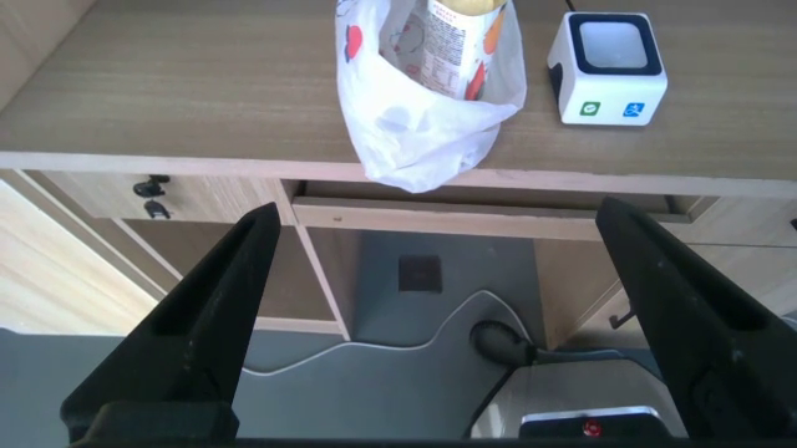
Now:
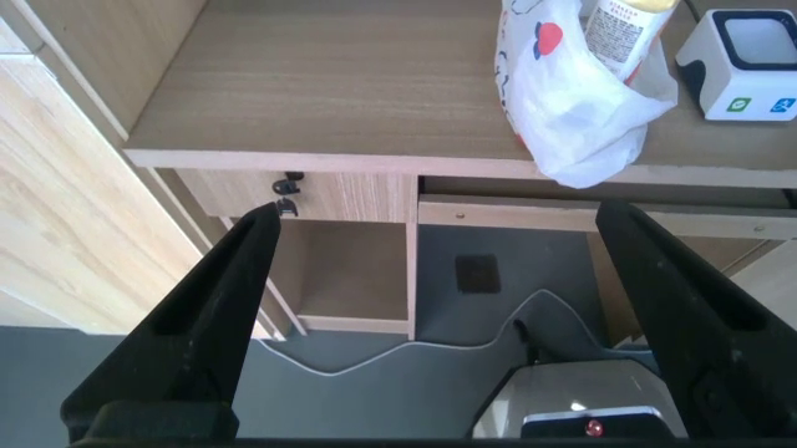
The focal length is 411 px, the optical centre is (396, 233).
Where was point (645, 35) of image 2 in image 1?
[473, 38]
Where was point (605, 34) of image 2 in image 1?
[437, 36]
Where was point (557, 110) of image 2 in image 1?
[370, 114]
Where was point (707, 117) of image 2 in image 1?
[564, 121]
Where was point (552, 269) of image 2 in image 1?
[494, 270]
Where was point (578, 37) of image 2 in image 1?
[374, 41]
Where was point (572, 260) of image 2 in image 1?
[515, 261]
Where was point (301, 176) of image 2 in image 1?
[167, 178]
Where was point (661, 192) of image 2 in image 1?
[537, 195]
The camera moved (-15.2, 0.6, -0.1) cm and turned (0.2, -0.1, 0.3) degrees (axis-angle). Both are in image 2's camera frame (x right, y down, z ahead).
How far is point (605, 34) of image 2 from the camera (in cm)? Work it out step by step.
Same point in image 1: (437, 36)
Lens distortion: small
With the camera's turn undone = (437, 36) rotated by (-0.2, 0.1, -0.3) degrees = (437, 38)
Disparity in x = 437 - 605 = -168 px
Pixels from centre = 437 - 396 = 41 px
Depth = (focal length × move right - pixels from centre × move ahead) / disparity = (411 × (-15.2) - 41 × (-0.1)) / (-168) = (-6247.2 - (-4.1)) / (-168) = -6243.1 / (-168) = 37.2 cm
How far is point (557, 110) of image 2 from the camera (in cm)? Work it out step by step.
Same point in image 1: (370, 114)
Lens distortion: small
With the camera's turn undone = (370, 114) rotated by (-0.2, 0.1, -0.3) degrees = (370, 116)
Disparity in x = 370 - 557 = -187 px
Pixels from centre = 370 - 396 = -26 px
Depth = (focal length × move right - pixels from centre × move ahead) / disparity = (411 × (-15.2) - (-26) × (-0.1)) / (-187) = (-6247.2 - 2.6) / (-187) = -6249.8 / (-187) = 33.4 cm
